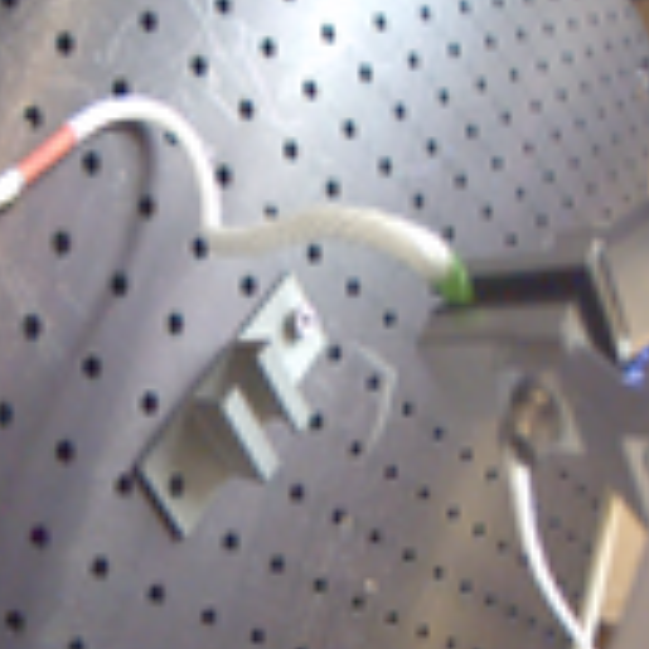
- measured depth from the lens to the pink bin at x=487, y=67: no pink bin in this image
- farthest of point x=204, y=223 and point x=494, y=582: point x=494, y=582
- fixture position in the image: x=248, y=412
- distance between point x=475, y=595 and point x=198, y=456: 191 millimetres
